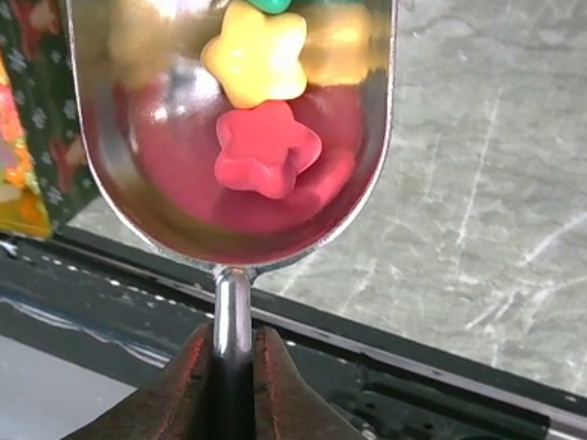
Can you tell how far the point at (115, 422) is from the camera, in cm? 8.3 cm
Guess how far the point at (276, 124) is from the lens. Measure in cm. 12.8 cm
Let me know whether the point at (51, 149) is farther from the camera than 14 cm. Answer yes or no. Yes
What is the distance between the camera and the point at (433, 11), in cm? 27.6 cm
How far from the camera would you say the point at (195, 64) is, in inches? 5.1 in
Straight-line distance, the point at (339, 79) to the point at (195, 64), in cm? 3.1 cm
